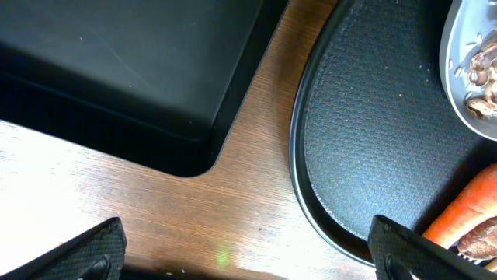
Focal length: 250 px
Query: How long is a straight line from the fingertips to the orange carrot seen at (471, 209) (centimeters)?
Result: 25 centimeters.
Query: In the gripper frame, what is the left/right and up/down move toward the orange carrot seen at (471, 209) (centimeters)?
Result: Right 21 centimeters / down 9 centimeters.
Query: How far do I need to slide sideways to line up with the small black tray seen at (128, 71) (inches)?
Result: Left 4 inches.
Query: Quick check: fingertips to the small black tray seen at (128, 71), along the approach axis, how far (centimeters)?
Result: 12 centimeters.
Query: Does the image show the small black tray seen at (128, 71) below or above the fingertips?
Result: Above.
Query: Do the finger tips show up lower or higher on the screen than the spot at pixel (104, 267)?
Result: Higher.
